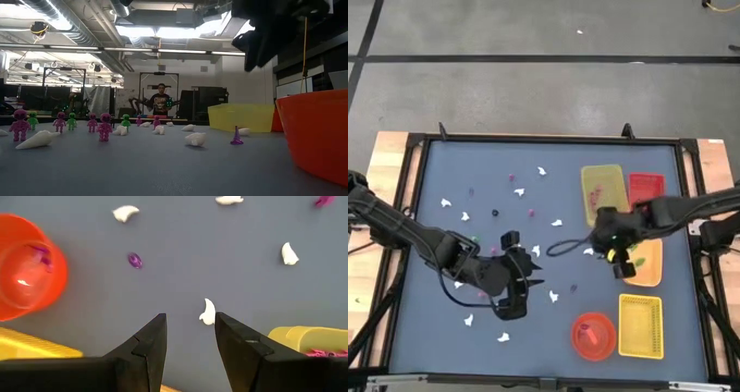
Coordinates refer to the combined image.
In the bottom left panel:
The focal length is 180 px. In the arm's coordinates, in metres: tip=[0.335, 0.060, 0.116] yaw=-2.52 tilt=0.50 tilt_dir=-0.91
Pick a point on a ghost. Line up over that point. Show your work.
Ghost: at (207, 311)
Where the gripper would land: (183, 321)
Offset right in the image ≈ 0.029 m
Offset up in the image ≈ 0.011 m
Image right, in the arm's axes = (cos(yaw), sin(yaw)) = (cos(-2.52), sin(-2.52)) = (-0.813, -0.582)
Image up, in the arm's axes = (-sin(yaw), cos(yaw)) = (0.582, -0.813)
Move = offset right × image right + offset up × image up = 0.029 × (-0.813, -0.582) + 0.011 × (0.582, -0.813) = (-0.017, -0.026) m
Target = tip + move = (0.335, 0.060) + (-0.017, -0.026) = (0.318, 0.034) m
Distance to move = √((-0.017)² + (-0.026)²) = 0.031 m
Already lined up (within 0.02 m)? 0.031 ≥ 0.02, so no
